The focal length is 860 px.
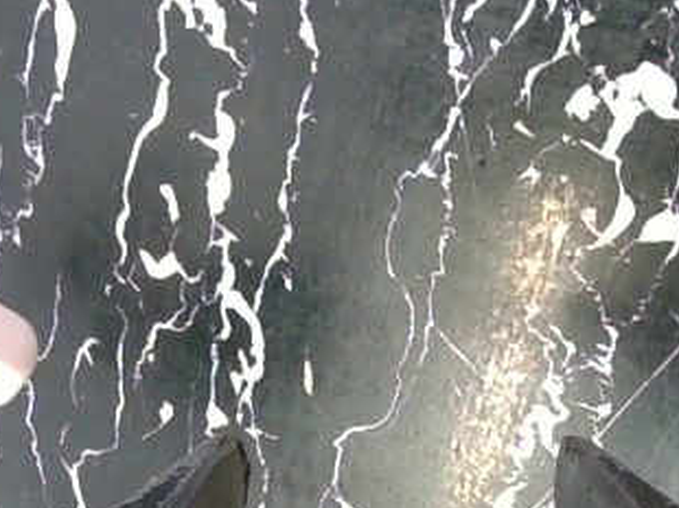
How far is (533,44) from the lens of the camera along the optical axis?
0.665ft

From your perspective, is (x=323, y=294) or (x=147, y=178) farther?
(x=147, y=178)

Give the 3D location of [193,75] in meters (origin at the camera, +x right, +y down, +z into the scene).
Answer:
(-0.041, -0.051, 0.259)

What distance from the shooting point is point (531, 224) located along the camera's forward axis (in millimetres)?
207

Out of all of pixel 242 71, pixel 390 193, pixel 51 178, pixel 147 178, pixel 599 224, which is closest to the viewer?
pixel 599 224

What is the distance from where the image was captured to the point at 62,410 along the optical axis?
0.31 metres

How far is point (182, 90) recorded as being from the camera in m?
0.26

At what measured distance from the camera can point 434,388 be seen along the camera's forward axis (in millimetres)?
226

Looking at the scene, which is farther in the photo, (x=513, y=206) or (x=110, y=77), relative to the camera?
(x=110, y=77)

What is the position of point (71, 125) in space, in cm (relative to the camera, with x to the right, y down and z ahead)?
(-8.5, -4.0, 28.8)

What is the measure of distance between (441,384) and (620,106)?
3.28 inches

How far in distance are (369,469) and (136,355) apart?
91mm

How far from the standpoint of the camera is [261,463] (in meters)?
0.26

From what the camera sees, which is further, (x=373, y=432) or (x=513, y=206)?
(x=373, y=432)

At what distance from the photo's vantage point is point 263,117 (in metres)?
0.25

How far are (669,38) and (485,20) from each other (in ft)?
0.14

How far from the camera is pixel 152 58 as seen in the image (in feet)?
0.87

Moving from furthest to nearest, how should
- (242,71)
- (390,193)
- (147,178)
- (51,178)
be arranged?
1. (51,178)
2. (147,178)
3. (242,71)
4. (390,193)

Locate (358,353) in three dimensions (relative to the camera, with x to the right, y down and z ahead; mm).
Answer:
(5, 28, 238)

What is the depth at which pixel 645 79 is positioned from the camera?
18.9cm

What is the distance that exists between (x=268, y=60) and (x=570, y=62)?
86 millimetres

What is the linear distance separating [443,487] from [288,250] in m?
0.08

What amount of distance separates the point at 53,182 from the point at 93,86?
0.04 m
